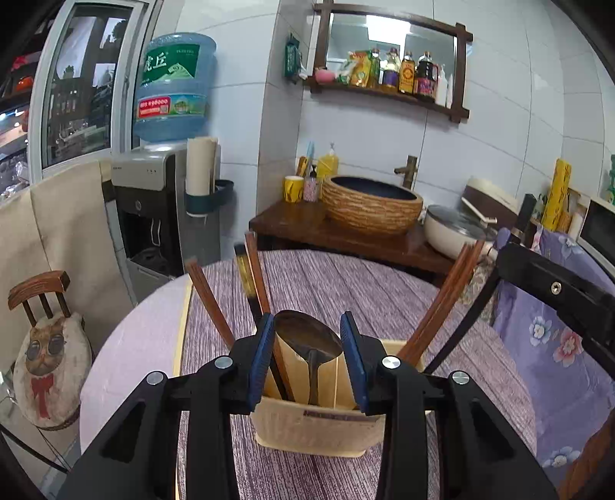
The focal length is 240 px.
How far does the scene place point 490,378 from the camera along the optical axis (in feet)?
0.975

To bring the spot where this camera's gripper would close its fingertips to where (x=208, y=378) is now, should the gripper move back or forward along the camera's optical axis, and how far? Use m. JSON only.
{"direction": "back", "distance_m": 0.064}

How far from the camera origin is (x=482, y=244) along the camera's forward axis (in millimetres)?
155

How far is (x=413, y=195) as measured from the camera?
848 mm

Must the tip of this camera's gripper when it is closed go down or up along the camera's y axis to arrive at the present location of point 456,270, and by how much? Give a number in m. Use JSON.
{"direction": "up", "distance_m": 0.025}

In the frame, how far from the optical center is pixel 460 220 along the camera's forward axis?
27.01 inches

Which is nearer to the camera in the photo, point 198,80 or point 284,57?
point 198,80

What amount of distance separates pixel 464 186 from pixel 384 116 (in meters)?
0.514

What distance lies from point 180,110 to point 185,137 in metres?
0.106

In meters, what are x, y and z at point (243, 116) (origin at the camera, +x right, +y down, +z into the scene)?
(-0.222, -0.486, 0.682)

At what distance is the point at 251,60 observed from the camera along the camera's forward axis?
0.575 metres

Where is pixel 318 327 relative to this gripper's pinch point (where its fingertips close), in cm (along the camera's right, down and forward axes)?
(0.6, 0.5, 0.1)

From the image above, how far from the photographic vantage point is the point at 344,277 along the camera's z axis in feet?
1.786

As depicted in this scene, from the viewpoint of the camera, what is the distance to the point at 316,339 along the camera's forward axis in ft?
0.422

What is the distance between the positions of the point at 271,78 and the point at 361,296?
75.2 centimetres

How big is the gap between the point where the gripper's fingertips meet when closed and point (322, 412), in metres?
0.068

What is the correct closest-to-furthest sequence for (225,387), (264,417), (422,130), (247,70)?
1. (225,387)
2. (264,417)
3. (247,70)
4. (422,130)

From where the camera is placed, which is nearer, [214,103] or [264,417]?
[264,417]

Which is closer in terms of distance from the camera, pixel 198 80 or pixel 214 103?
pixel 198 80

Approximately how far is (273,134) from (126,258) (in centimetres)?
77.0

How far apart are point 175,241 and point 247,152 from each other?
1.272 ft

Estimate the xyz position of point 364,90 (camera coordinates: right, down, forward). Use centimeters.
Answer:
(24.5, -72.3, 80.9)

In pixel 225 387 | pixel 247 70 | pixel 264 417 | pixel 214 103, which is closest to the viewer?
pixel 225 387

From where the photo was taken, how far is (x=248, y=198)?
824mm

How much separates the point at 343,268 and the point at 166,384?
534 millimetres

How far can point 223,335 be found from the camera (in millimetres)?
128

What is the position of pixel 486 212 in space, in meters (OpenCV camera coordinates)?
(0.708, -0.183, 0.728)
